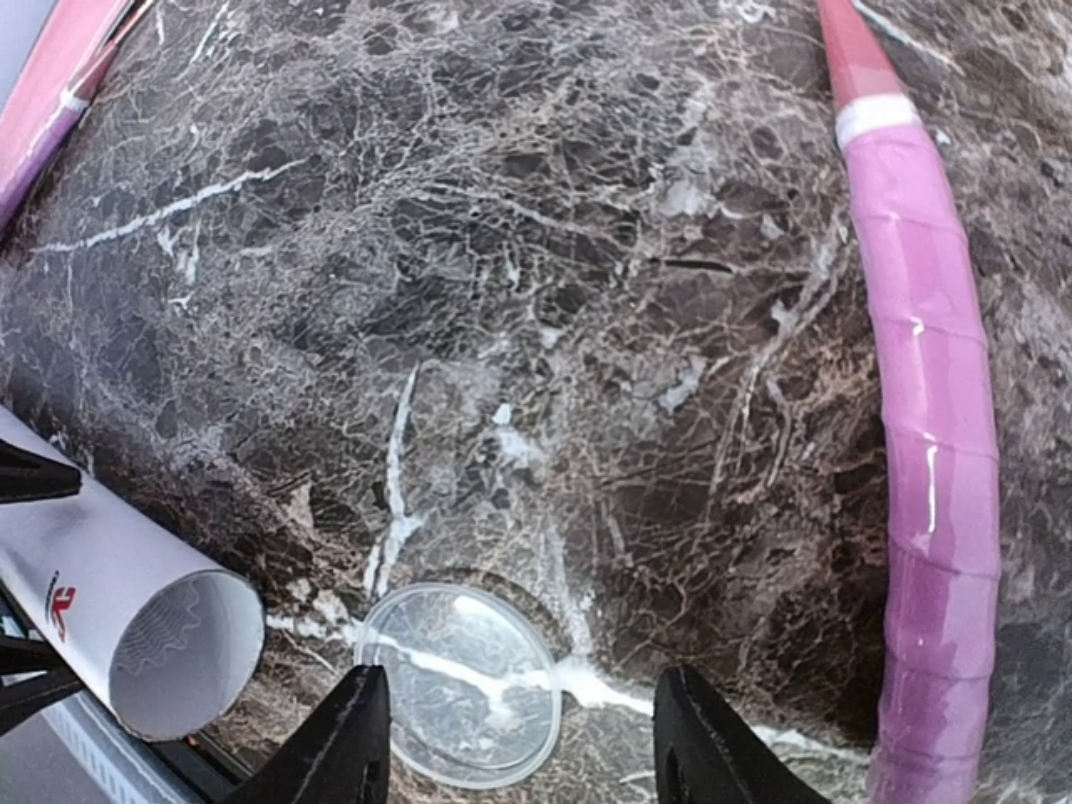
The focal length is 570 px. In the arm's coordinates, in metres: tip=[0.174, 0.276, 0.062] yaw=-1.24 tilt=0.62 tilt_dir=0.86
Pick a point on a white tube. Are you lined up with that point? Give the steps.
White tube: at (158, 627)
Going straight down, the gripper lands at: (592, 614)
Offset right in the image ~ -0.148 m
Offset up in the image ~ -0.022 m
Image right, in the arm's axes = (cos(yaw), sin(yaw)) = (cos(-1.24), sin(-1.24)) = (0.325, -0.946)
Image up, in the arm's axes = (-sin(yaw), cos(yaw)) = (0.946, 0.325)
Move = offset right * image right + offset up * image up = -0.148 * (0.325, -0.946) + (-0.022) * (0.946, 0.325) = (-0.069, 0.133) m
New position = tip + move = (0.174, 0.276) + (-0.069, 0.133) = (0.105, 0.409) m
Length of the move = sqrt((-0.069)**2 + 0.133**2) = 0.150 m
Lined up (within 0.02 m)? 0.150 >= 0.02, so no
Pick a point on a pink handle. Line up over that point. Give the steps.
Pink handle: at (913, 243)
Going straight down, the gripper lands at: (592, 614)
Offset right in the image ~ 0.079 m
Offset up in the image ~ 0.086 m
Image right, in the arm's axes = (cos(yaw), sin(yaw)) = (cos(-1.24), sin(-1.24)) = (0.325, -0.946)
Image up, in the arm's axes = (-sin(yaw), cos(yaw)) = (0.946, 0.325)
Move = offset right * image right + offset up * image up = 0.079 * (0.325, -0.946) + 0.086 * (0.946, 0.325) = (0.107, -0.047) m
New position = tip + move = (0.174, 0.276) + (0.107, -0.047) = (0.281, 0.229) m
Length of the move = sqrt(0.107**2 + (-0.047)**2) = 0.117 m
Already lined up (within 0.02 m)? 0.117 >= 0.02, so no
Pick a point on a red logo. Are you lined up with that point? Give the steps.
Red logo: at (61, 595)
Going straight down, the gripper lands at: (592, 614)
Offset right in the image ~ -0.157 m
Offset up in the image ~ -0.006 m, ignoring height (the point only appears above the landing spot because of the viewpoint)
Image right, in the arm's axes = (cos(yaw), sin(yaw)) = (cos(-1.24), sin(-1.24)) = (0.325, -0.946)
Image up, in the arm's axes = (-sin(yaw), cos(yaw)) = (0.946, 0.325)
Move = offset right * image right + offset up * image up = -0.157 * (0.325, -0.946) + (-0.006) * (0.946, 0.325) = (-0.057, 0.147) m
New position = tip + move = (0.174, 0.276) + (-0.057, 0.147) = (0.117, 0.423) m
Length of the move = sqrt((-0.057)**2 + 0.147**2) = 0.158 m
Lined up (within 0.02 m)? 0.158 >= 0.02, so no
